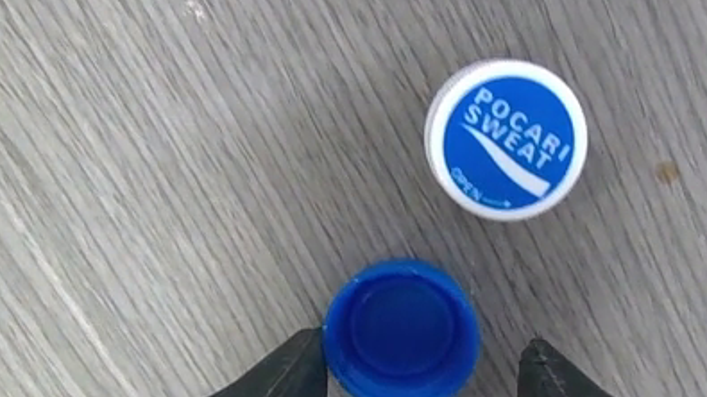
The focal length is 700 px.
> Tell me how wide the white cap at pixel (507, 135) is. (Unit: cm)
3.0 centimeters
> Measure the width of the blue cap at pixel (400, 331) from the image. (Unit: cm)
Close to 3.1 centimeters.
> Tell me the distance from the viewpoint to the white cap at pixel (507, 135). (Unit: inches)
About 5.0 inches.
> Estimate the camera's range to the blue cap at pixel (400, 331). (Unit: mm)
It's 143 millimeters away.
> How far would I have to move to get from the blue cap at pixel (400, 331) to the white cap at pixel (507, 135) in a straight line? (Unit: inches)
Roughly 1.8 inches.
